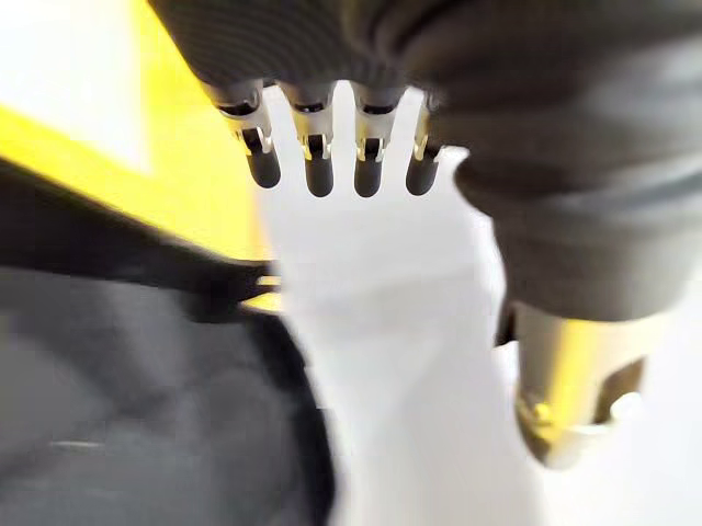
(1) Distance, the spot at pixel (456, 180) to the dark housing at (131, 395) (cm)? No need to be exact. Answer in a sentence.
Solution: From the spot at pixel (456, 180) to the dark housing at (131, 395) it is 13 cm.
(2) closer one? the dark housing at (131, 395) / the spot at pixel (87, 110)
Answer in a sentence.
Solution: Between the dark housing at (131, 395) and the spot at pixel (87, 110), the one more in the foreground is the dark housing at (131, 395).
(3) How far is the spot at pixel (240, 427) from where the picture was taken (cm)? No need to be exact. Answer in a sentence.
Solution: In this image, the depth of the spot at pixel (240, 427) is roughly 17 cm.
(4) Estimate the distance that separates the spot at pixel (240, 427) and the spot at pixel (544, 179). Measure in cm. No need to be exact. Answer in a sentence.
Solution: The estimated distance from the spot at pixel (544, 179) to the spot at pixel (240, 427) is 17 cm.
(5) How far back from the lens is the spot at pixel (542, 305) (cm)? No need to be exact. Answer in a sentence.
Solution: From the viewpoint of this photo, the spot at pixel (542, 305) is 10 cm away.
(6) Tell me which of the spot at pixel (544, 179) and the spot at pixel (535, 320) sits nearer to the lens. Answer in a sentence.
Solution: Between the spot at pixel (544, 179) and the spot at pixel (535, 320), the lens is nearest to the spot at pixel (544, 179).
(7) Depth to the spot at pixel (456, 180), please. Measure in cm. No need to be exact. Answer in a sentence.
Solution: The spot at pixel (456, 180) lies at roughly 10 cm from the camera.
